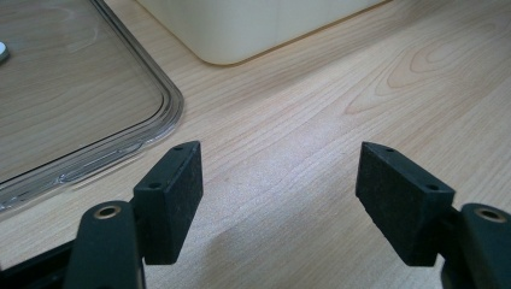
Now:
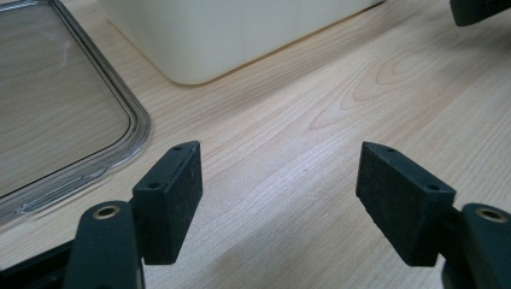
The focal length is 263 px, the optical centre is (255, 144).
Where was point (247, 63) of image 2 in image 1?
[277, 45]
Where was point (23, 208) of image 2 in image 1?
[62, 178]
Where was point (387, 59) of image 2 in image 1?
[421, 47]
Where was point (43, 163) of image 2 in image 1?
[77, 136]
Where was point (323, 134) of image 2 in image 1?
[359, 119]
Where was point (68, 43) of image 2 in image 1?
[93, 19]
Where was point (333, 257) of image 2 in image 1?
[376, 239]
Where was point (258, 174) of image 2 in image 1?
[295, 155]
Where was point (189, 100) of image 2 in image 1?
[221, 80]
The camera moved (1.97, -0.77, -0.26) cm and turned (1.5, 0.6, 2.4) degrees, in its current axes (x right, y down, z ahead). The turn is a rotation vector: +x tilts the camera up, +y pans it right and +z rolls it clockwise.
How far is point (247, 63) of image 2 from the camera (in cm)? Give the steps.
In image 1: (277, 45)
Lens distortion: small
Without the rotation = (277, 45) rotated by (-1.5, -0.6, -2.4) degrees = (270, 52)
Disparity in x = 270 - 247 = 23 px
Pixels from centre = 270 - 255 = 15 px
Depth = (focal length × move right - pixels from centre × move ahead) / disparity = (263 × 1.97 - 15 × (-0.26)) / 23 = (518.11 - (-3.9)) / 23 = 522.01 / 23 = 22.7 cm
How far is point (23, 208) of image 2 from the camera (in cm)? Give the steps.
In image 1: (62, 178)
Lens distortion: small
Without the rotation = (62, 178) rotated by (-1.5, -0.6, -2.4) degrees = (59, 194)
Disparity in x = 59 - 23 = 36 px
Pixels from centre = 59 - 255 = -196 px
Depth = (focal length × move right - pixels from centre × move ahead) / disparity = (263 × 1.97 - (-196) × (-0.26)) / 36 = (518.11 - 50.96) / 36 = 467.15 / 36 = 13.0 cm
